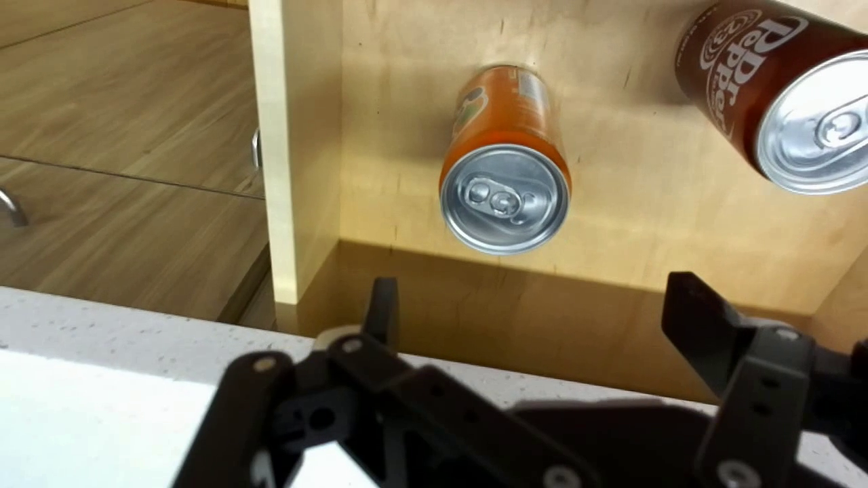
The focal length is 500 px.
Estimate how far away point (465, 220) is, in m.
0.215
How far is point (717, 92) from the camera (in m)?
0.211
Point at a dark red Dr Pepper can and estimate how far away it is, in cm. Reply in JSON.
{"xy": [770, 62], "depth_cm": 18.3}
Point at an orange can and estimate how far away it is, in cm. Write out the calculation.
Pixel: (504, 177)
Edge pixels: (450, 148), (569, 175)
Apparent span = √((569 − 450)² + (175 − 148)²) = 122 px
Real span ≈ 5.1 cm
Depth = focal length × real span ÷ apparent span = 500 × 5.1 ÷ 122 = 20.9 cm
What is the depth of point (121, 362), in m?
0.225
